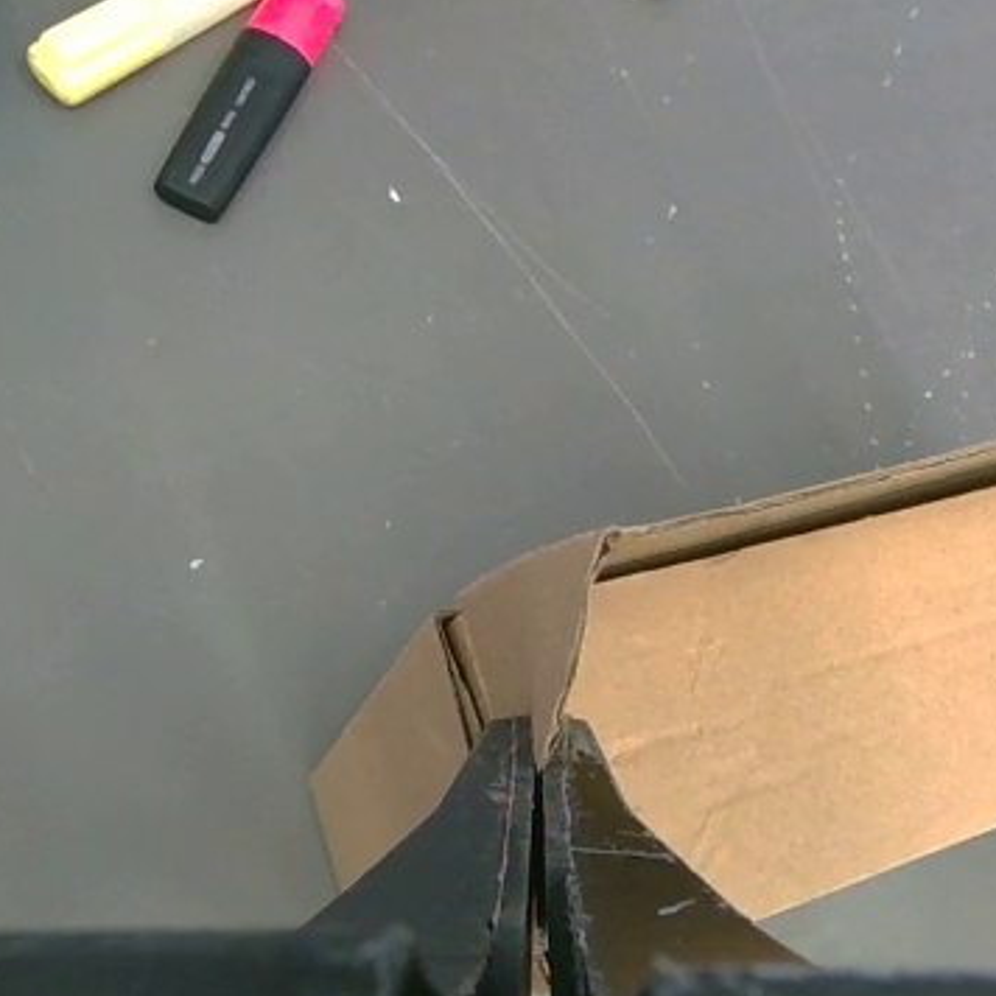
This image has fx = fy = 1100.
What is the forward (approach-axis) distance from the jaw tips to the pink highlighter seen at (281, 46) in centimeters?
32.2 centimetres.

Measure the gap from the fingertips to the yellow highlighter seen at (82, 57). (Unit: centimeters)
33.7 centimetres.

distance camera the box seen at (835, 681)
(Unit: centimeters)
18.9 centimetres.

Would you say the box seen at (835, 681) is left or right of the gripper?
Right.

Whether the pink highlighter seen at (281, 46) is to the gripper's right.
No.

